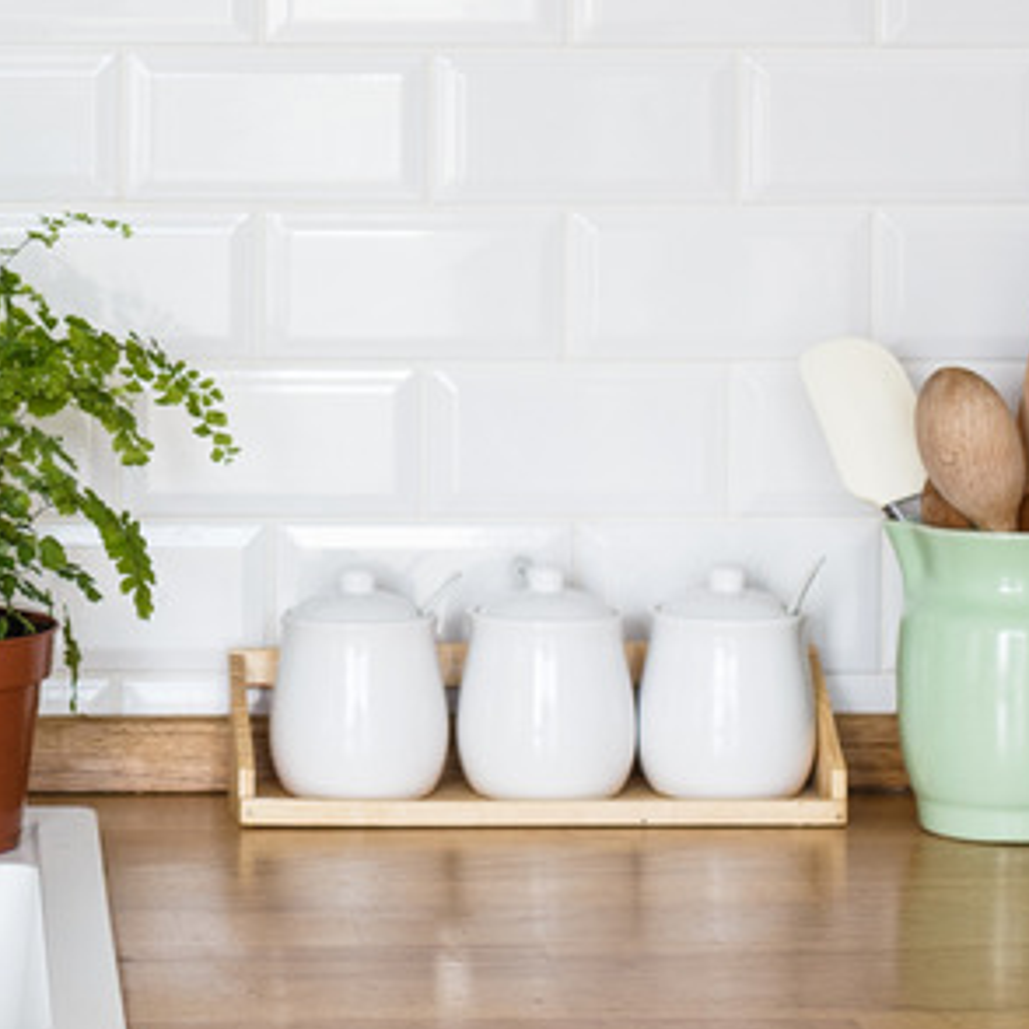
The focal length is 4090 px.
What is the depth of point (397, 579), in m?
2.368
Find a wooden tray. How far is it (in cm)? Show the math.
Position in the image: (519, 813)
Opposite edges: (232, 764), (841, 799)
Size in pixels = sqrt((841 - 232)^2 + (799 - 764)^2) = 610 px
Physical size ≈ 34.1 cm
Distance from the camera = focal length * physical size / size in pixels = 4090 * 34.1 / 610 = 228.6 cm
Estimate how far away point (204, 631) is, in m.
2.364
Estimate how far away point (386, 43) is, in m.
2.351
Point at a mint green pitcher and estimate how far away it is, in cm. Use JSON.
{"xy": [1020, 680], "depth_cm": 222.9}
